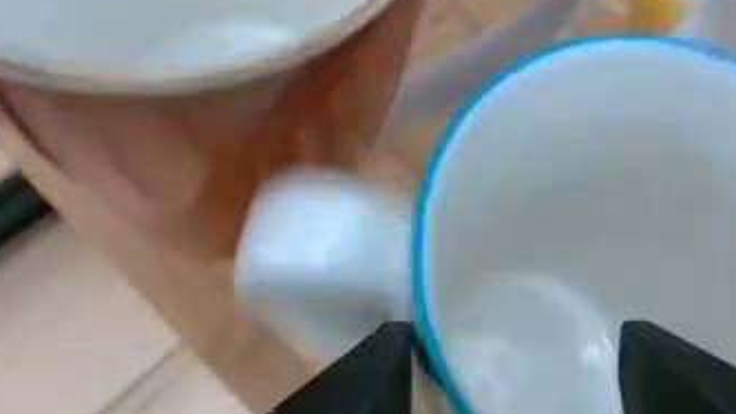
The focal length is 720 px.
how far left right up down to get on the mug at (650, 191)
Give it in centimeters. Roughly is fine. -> 3 centimeters right and 1 centimeter up
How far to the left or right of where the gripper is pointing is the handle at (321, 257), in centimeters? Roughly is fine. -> 3 centimeters left
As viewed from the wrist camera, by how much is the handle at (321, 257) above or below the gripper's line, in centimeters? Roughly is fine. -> 1 centimeter up
